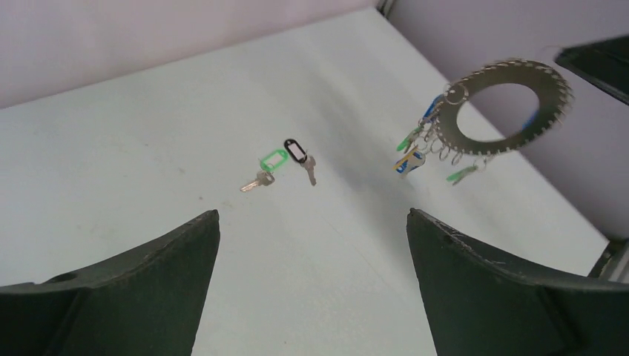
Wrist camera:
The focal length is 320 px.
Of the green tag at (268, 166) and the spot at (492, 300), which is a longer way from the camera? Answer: the green tag at (268, 166)
